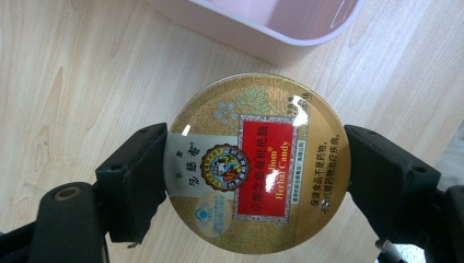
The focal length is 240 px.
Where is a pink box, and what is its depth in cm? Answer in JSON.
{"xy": [306, 19], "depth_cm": 22.6}
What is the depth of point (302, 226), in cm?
8.9
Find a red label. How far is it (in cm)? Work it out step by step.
Pixel: (266, 136)
Edge pixels: (262, 215), (269, 123)
Size in pixels = √((269 − 262)² + (215 − 123)²) = 92 px
Physical size ≈ 3.5 cm
Depth = focal length × physical size ÷ size in pixels = 240 × 3.5 ÷ 92 = 9.1 cm
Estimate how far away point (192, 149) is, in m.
0.087
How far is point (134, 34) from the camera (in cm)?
25.0
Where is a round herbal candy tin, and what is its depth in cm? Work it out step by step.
Pixel: (256, 155)
Edge pixels: (164, 163), (349, 163)
Size in pixels = 349 − 164 = 185 px
Physical size ≈ 6.8 cm
Depth = focal length × physical size ÷ size in pixels = 240 × 6.8 ÷ 185 = 8.8 cm
